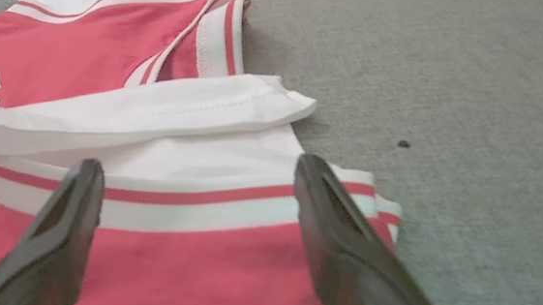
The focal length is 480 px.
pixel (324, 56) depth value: 0.239 meters
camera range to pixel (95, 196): 0.095 meters
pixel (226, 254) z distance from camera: 0.139 meters
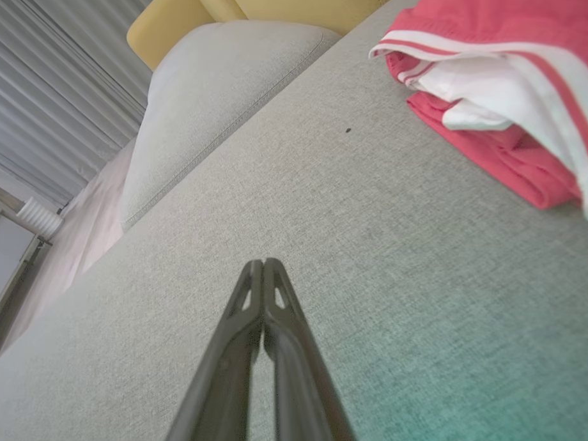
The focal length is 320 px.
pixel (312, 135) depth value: 0.247 meters
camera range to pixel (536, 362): 0.100 meters
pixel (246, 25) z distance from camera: 0.924 meters
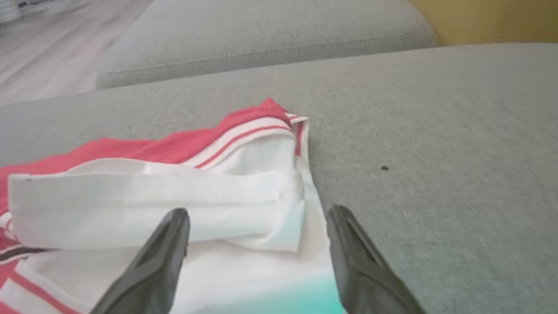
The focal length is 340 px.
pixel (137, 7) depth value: 2.503 meters
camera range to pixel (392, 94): 0.275 meters
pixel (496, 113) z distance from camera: 0.242 meters
